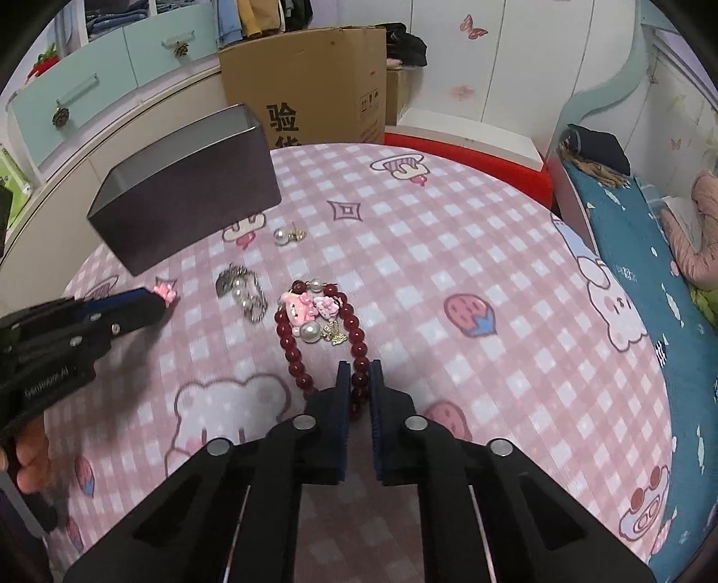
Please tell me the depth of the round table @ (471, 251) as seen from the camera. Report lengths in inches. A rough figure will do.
7
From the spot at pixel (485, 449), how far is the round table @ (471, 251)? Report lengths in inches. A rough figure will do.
5
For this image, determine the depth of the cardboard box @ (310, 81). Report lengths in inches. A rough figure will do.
22
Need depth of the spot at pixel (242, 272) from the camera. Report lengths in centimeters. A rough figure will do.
16
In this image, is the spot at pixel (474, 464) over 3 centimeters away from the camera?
Yes
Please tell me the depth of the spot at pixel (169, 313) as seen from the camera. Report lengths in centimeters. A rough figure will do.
15
